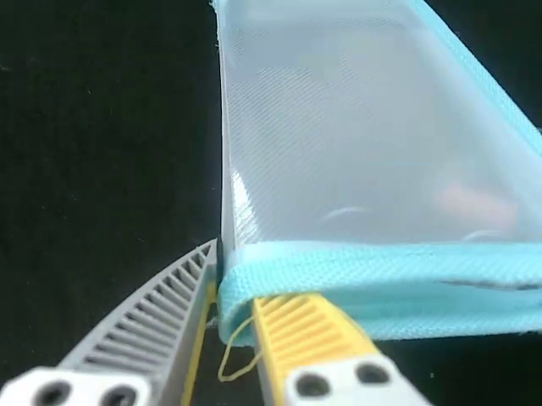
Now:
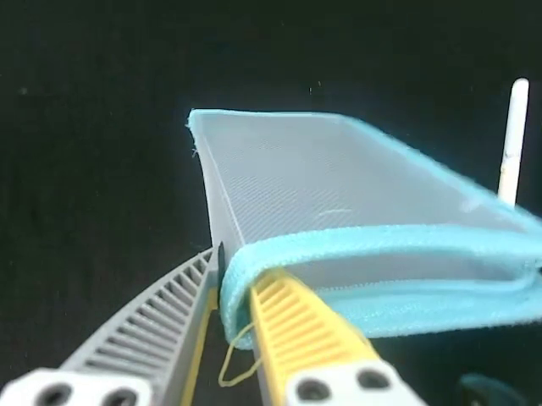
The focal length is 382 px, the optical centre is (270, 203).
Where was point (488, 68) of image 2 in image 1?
out of view
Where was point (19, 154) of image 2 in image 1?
out of view
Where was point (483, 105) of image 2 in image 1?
out of view
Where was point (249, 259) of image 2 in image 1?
moved
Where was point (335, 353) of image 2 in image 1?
on the gripper
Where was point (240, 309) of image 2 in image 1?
on the gripper
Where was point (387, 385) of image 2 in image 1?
on the gripper
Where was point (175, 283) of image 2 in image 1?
on the gripper
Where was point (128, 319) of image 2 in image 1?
on the gripper
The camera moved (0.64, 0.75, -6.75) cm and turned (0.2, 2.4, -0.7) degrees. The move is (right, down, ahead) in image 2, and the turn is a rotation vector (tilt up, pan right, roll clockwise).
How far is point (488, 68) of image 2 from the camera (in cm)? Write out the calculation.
Same point in image 1: out of view, so can't triangulate
Depth ≈ 31.7 cm
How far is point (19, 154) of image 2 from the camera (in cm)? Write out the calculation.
Same point in image 1: out of view, so can't triangulate
Depth ≈ 29.8 cm
